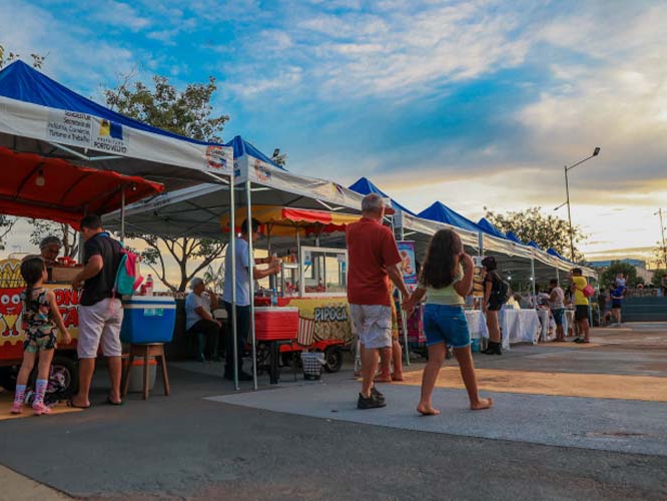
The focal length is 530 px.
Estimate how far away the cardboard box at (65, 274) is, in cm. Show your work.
Opposite edges: (52, 269), (82, 269)
Real size ≈ 35.5 cm
Size in the image = 82 - 52 = 30 px
Distance from the camera = focal length * real size / size in the image = 530 * 35.5 / 30 = 627.2 cm
